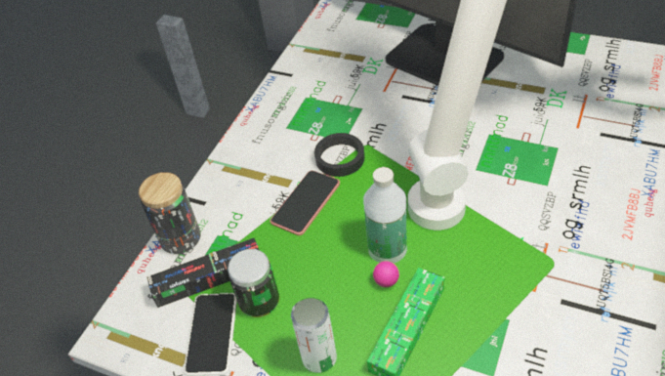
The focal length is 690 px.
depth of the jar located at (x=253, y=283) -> Roughly 104.8 cm.
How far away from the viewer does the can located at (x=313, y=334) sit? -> The depth is 95.5 cm.
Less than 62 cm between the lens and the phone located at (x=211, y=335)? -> No
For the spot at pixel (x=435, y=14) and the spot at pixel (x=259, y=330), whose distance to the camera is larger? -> The farther one is the spot at pixel (x=435, y=14).
